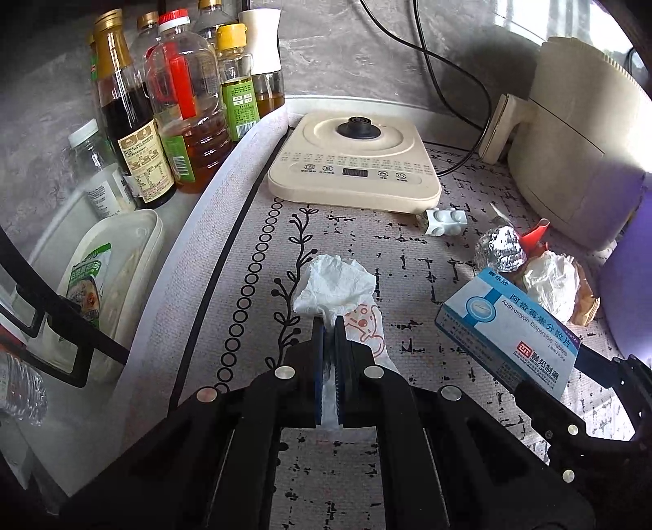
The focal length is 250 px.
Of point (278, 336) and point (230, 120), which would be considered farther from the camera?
point (230, 120)

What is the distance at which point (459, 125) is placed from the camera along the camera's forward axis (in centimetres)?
32.8

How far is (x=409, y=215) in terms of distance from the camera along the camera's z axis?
234mm

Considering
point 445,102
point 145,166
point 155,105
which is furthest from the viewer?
point 445,102

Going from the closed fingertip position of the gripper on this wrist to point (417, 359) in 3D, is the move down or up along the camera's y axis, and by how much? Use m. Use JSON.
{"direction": "down", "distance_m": 0.029}

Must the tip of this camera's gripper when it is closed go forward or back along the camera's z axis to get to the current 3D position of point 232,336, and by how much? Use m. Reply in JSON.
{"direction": "forward", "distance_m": 0.028}

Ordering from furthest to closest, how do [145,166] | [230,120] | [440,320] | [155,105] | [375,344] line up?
[230,120] → [145,166] → [155,105] → [440,320] → [375,344]

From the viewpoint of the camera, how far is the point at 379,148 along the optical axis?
0.873 feet

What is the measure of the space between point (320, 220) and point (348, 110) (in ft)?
0.789

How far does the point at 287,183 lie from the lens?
8.60 inches

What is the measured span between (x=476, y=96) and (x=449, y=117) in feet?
0.225

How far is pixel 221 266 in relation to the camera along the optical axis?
7.67 inches

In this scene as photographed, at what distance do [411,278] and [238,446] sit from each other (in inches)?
6.72

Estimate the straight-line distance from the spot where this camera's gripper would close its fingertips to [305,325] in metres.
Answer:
0.038

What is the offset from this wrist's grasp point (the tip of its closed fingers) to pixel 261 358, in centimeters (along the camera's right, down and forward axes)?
(-4.1, 2.8, 1.9)

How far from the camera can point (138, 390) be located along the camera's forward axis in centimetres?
10.7

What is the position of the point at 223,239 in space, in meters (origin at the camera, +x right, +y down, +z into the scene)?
(-0.091, -0.019, 0.212)

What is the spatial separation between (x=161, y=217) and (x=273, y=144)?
0.179m

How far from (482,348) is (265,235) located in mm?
190

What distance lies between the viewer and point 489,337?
0.384 feet

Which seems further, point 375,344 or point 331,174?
point 331,174

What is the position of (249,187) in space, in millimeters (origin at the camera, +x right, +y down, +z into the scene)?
(-84, -81, 259)

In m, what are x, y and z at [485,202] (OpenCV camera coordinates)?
(0.194, -0.071, 0.253)

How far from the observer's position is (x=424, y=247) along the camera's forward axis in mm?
208

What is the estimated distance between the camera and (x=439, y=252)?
8.06 inches

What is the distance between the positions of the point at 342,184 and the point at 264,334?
0.142m
